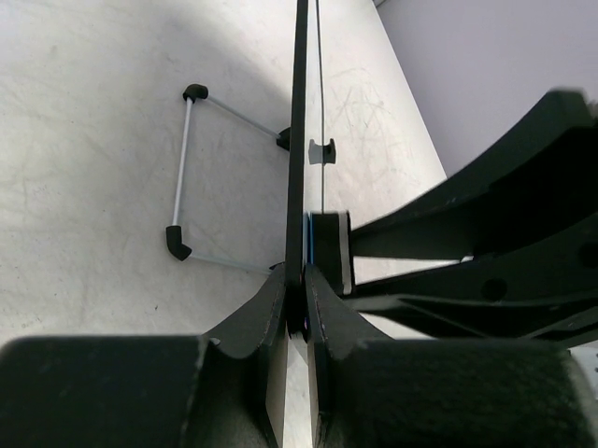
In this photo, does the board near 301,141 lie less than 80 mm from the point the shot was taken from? No.
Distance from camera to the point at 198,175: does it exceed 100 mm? Yes.
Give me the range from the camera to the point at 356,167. Approx. 496 mm.
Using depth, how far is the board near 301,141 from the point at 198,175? Approx. 171 mm.
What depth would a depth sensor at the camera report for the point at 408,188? Approx. 608 mm.
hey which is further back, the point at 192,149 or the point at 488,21 The point at 488,21.
